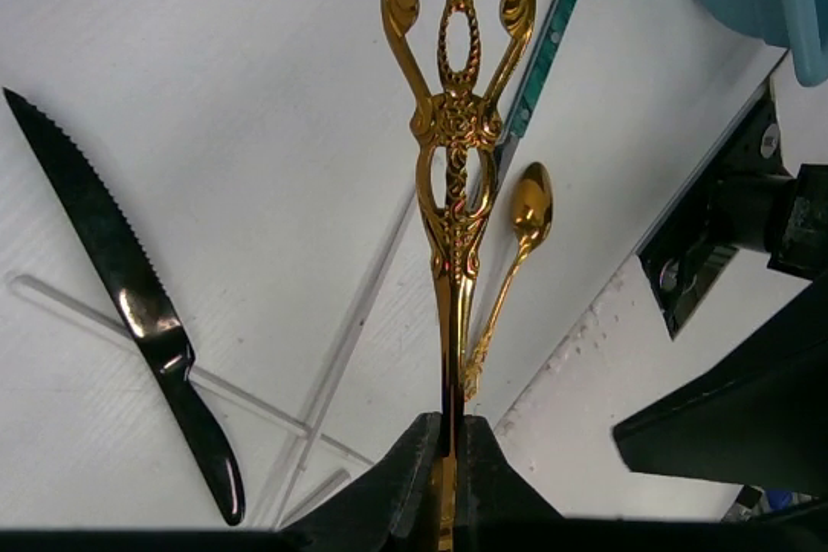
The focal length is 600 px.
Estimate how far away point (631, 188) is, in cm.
44.0
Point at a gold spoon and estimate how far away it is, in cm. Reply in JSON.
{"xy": [454, 136], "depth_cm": 11.4}
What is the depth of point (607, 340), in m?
0.487
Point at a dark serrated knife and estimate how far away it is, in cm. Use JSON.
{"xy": [133, 289], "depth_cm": 23.7}
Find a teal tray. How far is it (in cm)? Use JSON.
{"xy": [798, 14], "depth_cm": 33.8}
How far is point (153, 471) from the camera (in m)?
0.281
